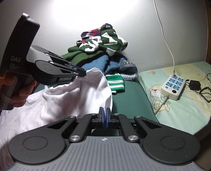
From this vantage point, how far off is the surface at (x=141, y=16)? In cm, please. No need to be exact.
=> 43 cm
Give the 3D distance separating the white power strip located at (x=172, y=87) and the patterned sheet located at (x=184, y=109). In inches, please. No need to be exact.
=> 5 in
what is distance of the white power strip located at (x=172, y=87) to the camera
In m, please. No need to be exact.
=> 0.39 m
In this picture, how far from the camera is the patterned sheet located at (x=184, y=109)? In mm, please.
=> 306 mm
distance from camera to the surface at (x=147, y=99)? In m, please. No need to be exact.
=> 0.27 m
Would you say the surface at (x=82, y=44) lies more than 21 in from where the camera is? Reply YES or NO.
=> NO
